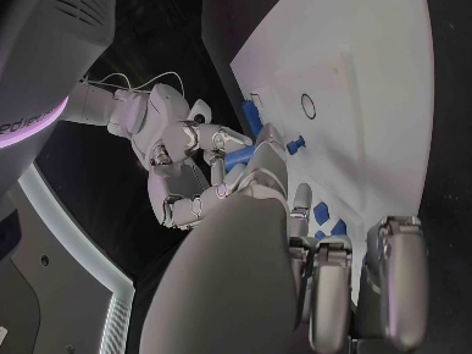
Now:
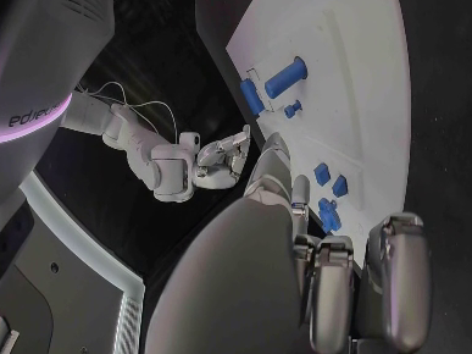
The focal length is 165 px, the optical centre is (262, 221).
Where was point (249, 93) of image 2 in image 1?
[251, 116]
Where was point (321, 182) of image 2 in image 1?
[320, 221]
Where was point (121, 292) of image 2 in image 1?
[110, 293]
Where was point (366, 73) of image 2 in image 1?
[380, 131]
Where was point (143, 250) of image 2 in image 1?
[135, 253]
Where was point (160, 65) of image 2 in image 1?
[164, 69]
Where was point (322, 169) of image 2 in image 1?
[322, 208]
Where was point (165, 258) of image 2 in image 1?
[157, 263]
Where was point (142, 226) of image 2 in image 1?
[135, 229]
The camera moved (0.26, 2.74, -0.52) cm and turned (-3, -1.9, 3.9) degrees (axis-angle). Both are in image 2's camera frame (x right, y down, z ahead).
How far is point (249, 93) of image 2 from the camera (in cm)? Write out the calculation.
Same point in image 1: (251, 116)
Lens distortion: too large to triangulate
Estimated depth ≈ 26.8 cm
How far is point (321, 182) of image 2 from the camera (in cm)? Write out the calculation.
Same point in image 1: (320, 221)
Lens distortion: too large to triangulate
Estimated depth ≈ 21.7 cm
